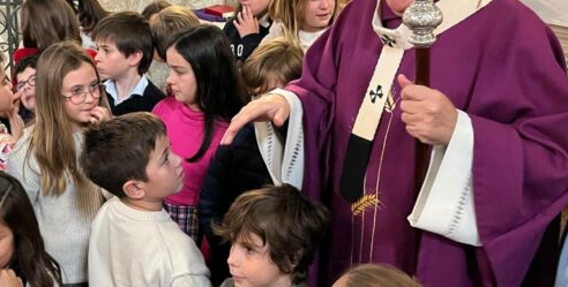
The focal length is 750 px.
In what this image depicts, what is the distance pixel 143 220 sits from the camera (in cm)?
213

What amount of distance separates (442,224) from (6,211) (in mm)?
1194

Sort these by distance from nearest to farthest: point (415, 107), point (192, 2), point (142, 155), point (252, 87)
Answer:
1. point (415, 107)
2. point (142, 155)
3. point (252, 87)
4. point (192, 2)

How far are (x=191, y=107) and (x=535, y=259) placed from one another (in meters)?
1.22

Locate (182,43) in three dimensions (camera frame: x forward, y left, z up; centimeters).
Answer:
(253, 34, 34)

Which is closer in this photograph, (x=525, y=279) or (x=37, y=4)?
(x=525, y=279)

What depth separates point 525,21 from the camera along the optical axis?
6.49 ft

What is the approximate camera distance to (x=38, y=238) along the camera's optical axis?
2.18 meters

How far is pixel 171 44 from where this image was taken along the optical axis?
260 centimetres

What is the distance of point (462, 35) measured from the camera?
2.03m

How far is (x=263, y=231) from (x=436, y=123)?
52cm

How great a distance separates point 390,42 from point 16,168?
128 centimetres

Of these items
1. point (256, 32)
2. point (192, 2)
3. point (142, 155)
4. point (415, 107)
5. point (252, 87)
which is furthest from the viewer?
point (192, 2)

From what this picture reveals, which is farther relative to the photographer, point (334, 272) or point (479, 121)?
point (334, 272)

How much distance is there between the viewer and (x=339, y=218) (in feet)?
7.64

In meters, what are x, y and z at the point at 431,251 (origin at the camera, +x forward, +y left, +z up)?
(2.05, -0.39, -0.29)

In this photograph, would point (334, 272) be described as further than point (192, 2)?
No

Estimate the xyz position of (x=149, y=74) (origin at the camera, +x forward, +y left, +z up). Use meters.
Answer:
(4.05, 0.73, 0.38)

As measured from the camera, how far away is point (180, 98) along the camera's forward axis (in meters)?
2.58

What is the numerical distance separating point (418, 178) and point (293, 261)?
38 centimetres

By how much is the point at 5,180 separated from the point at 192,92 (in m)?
0.71

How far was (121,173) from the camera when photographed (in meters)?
2.12

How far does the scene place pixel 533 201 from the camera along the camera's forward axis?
192cm
